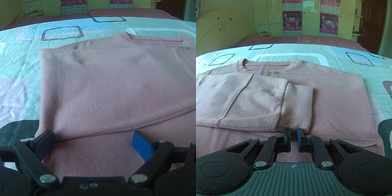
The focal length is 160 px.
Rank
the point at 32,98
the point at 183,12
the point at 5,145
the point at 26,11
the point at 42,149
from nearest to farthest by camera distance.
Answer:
1. the point at 42,149
2. the point at 5,145
3. the point at 32,98
4. the point at 26,11
5. the point at 183,12

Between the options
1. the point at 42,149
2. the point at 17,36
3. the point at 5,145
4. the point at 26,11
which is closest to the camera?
the point at 42,149

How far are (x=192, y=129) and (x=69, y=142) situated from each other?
0.14 metres

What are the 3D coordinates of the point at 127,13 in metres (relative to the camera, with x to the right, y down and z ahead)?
(0.334, -0.939, 1.524)

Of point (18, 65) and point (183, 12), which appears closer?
point (18, 65)

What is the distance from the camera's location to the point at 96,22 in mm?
448

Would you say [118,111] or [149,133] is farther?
[118,111]

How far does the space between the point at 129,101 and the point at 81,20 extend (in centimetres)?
40.5

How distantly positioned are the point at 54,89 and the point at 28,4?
2.44 meters

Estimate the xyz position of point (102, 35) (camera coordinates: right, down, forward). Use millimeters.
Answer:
(11, -157, 367)

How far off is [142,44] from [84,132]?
0.25 m

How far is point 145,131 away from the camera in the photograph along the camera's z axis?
0.15 metres

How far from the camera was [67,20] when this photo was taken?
0.49m

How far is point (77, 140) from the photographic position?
0.15 m

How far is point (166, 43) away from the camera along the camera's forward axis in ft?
1.11

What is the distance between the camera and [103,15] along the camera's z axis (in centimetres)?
141.6

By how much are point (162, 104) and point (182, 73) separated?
8.5 cm

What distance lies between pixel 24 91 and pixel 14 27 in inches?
58.52

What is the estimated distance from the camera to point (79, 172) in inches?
4.81

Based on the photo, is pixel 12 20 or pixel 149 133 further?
pixel 12 20

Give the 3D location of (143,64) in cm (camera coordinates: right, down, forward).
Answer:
(7.3, -5.4, 24.1)

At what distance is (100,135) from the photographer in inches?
5.98

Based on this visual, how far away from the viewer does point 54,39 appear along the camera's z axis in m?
0.34
